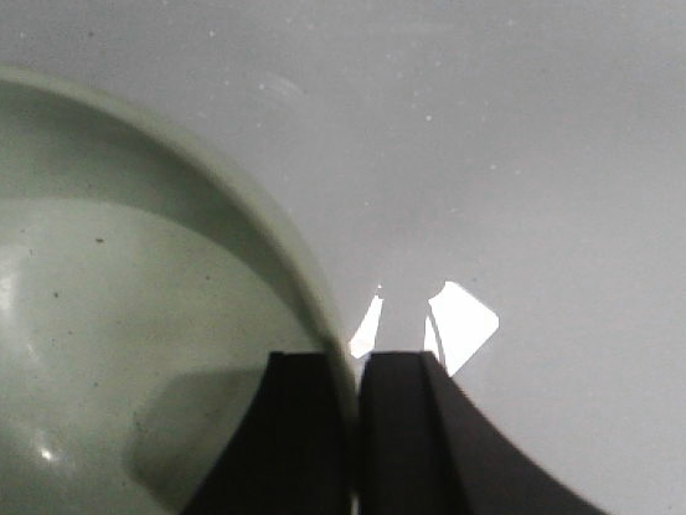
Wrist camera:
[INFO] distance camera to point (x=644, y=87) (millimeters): 152
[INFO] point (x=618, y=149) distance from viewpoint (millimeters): 157
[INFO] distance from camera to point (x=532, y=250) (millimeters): 167
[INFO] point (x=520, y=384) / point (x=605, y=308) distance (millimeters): 32
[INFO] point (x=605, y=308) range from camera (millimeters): 171
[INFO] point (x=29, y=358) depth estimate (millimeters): 165
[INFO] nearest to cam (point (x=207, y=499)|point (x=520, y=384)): point (x=207, y=499)
